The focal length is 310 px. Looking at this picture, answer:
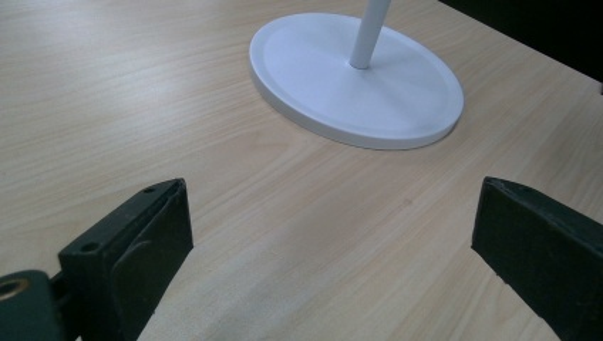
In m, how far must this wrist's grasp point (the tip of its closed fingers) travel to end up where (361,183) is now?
0.106

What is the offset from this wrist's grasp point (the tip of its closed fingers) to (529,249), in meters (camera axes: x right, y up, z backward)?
(0.043, -0.011, 0.043)

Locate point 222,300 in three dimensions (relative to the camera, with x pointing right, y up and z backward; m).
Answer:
(-0.039, -0.063, -0.150)

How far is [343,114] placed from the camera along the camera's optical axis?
9.59 inches

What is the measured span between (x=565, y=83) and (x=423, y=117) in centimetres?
26.7

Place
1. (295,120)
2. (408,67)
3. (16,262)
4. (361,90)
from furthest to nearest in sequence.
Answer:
(408,67)
(361,90)
(295,120)
(16,262)

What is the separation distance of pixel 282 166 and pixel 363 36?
0.484 ft

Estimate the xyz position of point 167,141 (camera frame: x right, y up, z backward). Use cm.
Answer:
(-9.1, 2.0, -20.9)

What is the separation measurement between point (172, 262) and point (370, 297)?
0.118 meters

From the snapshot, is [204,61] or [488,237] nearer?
[488,237]

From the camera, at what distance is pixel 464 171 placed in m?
0.242

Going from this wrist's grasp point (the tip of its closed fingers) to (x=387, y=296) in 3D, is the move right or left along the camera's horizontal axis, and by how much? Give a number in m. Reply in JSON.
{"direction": "right", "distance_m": 0.037}

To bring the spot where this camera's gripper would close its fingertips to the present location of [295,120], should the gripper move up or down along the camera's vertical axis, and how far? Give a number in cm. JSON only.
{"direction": "up", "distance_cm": 4.7}

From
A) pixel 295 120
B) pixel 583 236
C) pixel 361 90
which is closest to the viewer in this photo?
pixel 583 236

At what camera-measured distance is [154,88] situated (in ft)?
0.790

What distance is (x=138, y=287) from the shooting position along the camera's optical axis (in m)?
0.065

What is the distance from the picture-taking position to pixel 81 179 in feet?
0.587

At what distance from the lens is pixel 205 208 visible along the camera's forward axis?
7.14 inches

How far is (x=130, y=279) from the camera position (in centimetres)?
6.2

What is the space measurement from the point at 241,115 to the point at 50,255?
14.3 cm

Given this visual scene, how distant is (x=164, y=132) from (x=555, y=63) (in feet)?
1.650

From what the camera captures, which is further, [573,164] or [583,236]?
[573,164]

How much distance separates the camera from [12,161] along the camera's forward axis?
0.586ft

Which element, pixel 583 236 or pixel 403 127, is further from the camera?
pixel 403 127

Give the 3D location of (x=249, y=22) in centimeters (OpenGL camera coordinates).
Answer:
(-5.7, 16.4, -33.8)

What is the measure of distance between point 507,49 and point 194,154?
44.1 centimetres

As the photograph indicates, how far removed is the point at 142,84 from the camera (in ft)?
0.792
